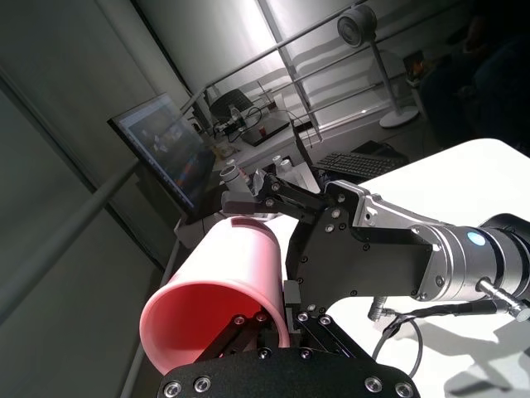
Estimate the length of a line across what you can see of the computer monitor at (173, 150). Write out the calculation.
True span ~ 35.9 cm
Opposite edges: (136, 107), (205, 187)
Apparent span = sqrt((205 - 136)**2 + (187 - 107)**2) = 106 px
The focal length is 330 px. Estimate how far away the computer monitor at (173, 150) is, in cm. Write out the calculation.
Distance = focal length * true span / apparent span = 330 * 35.9 / 106 = 111.8 cm
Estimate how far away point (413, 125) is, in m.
2.561
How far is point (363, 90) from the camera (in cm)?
304.4
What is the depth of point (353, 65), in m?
2.941
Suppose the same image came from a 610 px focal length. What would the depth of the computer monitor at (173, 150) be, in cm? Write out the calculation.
Distance = focal length * true span / apparent span = 610 * 35.9 / 106 = 206.6 cm
